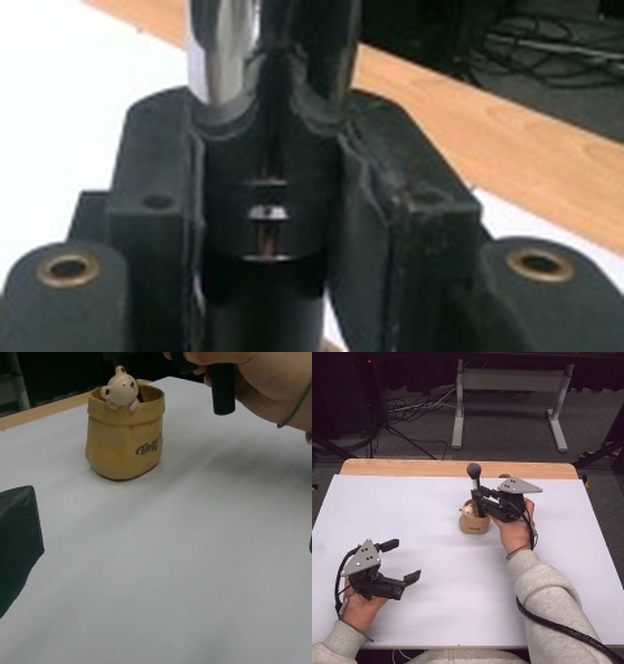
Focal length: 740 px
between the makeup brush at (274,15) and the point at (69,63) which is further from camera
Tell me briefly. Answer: The point at (69,63), I'd say.
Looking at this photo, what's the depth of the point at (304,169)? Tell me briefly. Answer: Roughly 0.091 m from the viewpoint.
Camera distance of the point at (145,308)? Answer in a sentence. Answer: It's roughly 0.075 m from the lens.
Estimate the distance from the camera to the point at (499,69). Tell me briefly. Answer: Approximately 1.779 m.
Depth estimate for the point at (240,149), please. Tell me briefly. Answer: Around 0.089 m.
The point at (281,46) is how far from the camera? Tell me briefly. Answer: Estimated at 0.084 m.
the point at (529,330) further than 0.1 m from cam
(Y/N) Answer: N.
